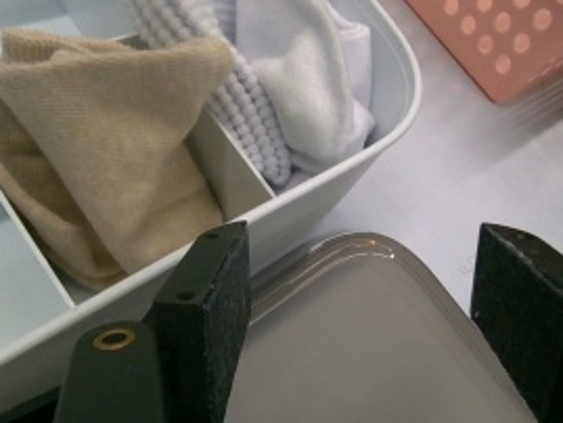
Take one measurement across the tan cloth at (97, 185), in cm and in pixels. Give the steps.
Real size ≈ 7.3 cm
Edges: (93, 285), (104, 41)
Size in pixels = √((104 - 93)² + (285 - 41)²) = 244 px
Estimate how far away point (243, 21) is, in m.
0.144
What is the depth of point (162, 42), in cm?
13.0
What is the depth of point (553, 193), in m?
0.255
